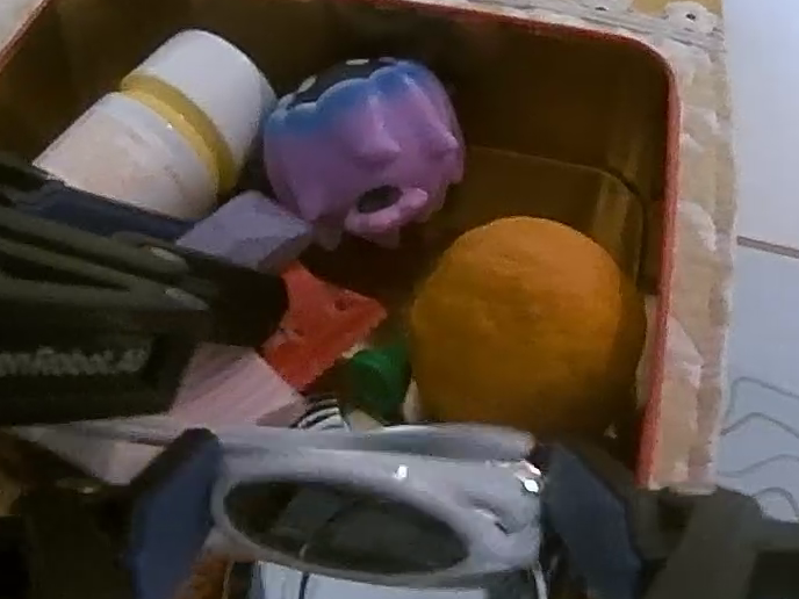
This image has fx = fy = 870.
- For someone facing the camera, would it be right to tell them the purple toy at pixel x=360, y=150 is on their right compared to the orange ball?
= yes
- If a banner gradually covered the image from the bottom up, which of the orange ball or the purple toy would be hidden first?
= the orange ball
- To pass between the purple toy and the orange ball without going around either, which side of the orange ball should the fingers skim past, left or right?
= left
